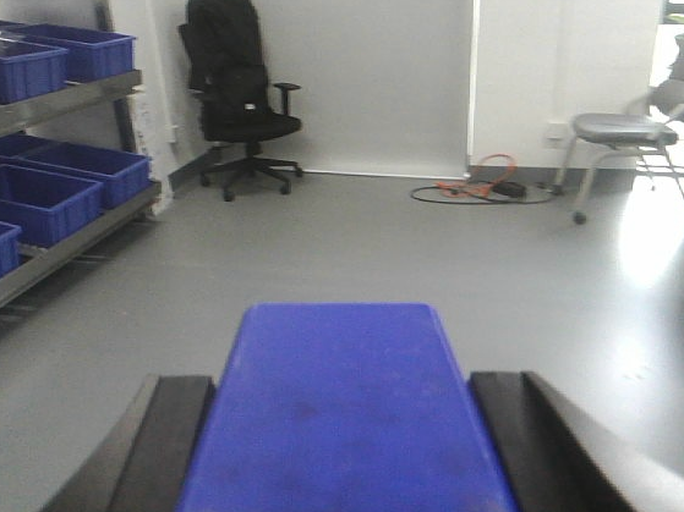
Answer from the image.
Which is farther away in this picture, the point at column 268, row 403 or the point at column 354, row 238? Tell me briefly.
The point at column 354, row 238 lies farther out.
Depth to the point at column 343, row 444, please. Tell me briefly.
Roughly 0.09 m.
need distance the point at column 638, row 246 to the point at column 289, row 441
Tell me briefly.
About 2.74 m apart.
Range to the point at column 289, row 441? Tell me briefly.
Approximately 0.09 m.
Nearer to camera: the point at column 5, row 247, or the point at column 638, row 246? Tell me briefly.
The point at column 5, row 247.
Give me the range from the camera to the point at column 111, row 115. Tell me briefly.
It's roughly 2.94 m from the lens.
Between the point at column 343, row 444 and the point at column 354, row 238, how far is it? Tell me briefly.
approx 2.68 m
